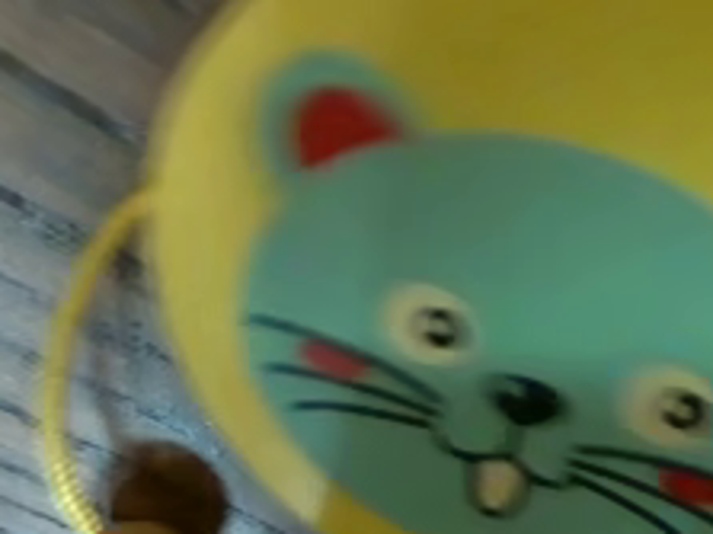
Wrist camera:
point (426, 180) range from camera: 6.1 centimetres.
point (417, 500) camera range: 7.3 centimetres.
camera range to point (155, 327): 8.1 centimetres.
depth of point (94, 471): 8.8 centimetres.
camera depth of point (263, 314): 6.9 centimetres.
